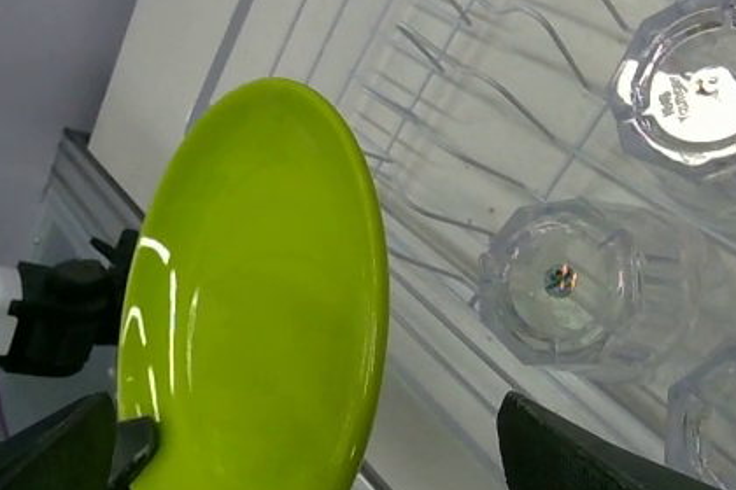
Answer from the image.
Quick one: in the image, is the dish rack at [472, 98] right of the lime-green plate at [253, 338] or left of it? Right
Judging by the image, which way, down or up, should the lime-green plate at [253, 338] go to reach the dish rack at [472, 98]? Up
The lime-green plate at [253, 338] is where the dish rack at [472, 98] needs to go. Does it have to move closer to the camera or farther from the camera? Closer
